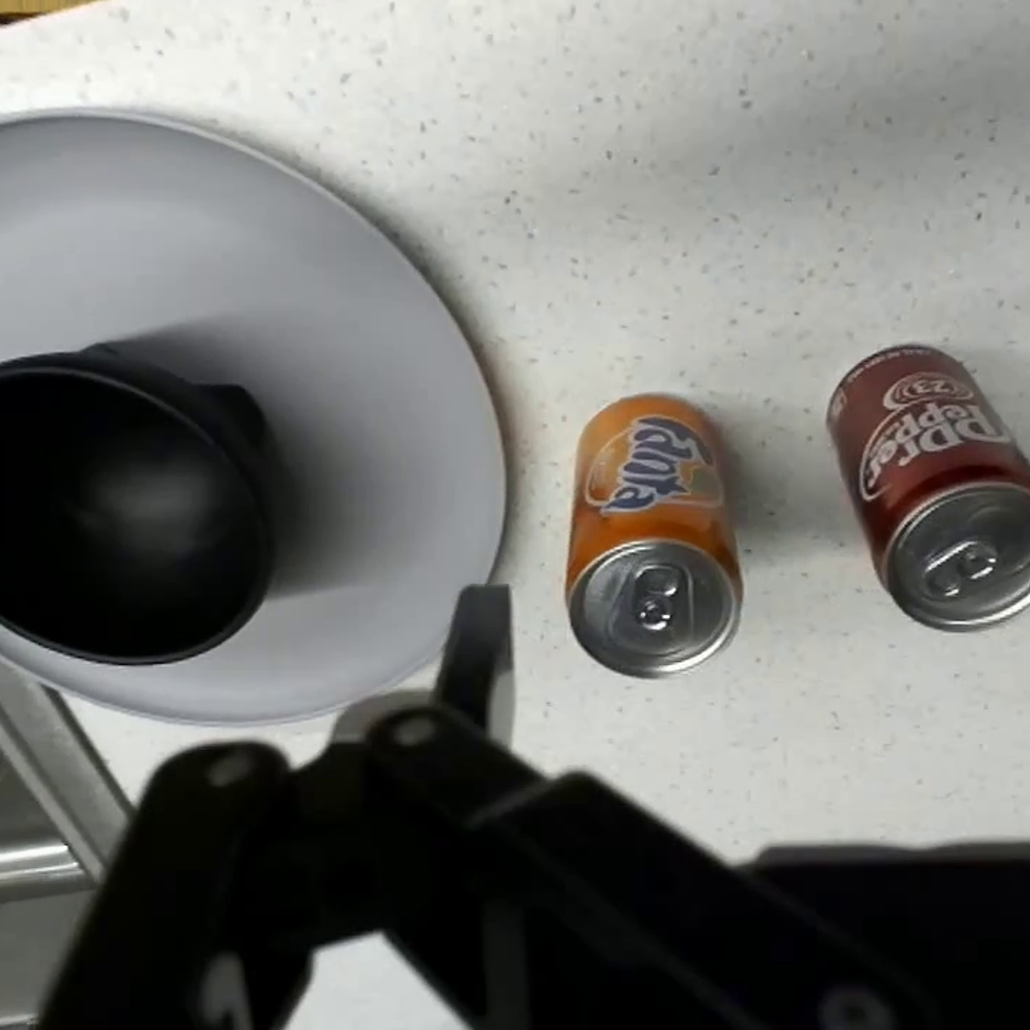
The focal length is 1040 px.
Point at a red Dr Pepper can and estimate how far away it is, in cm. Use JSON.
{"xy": [937, 465], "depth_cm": 31.3}
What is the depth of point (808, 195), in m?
0.362
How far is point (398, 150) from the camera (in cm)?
35.8
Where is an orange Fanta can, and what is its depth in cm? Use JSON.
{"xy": [653, 522], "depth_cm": 32.0}
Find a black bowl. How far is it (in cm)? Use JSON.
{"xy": [89, 508], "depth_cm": 39.7}
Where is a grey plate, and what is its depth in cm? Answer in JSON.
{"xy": [389, 472], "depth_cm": 41.7}
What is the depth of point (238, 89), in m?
0.349
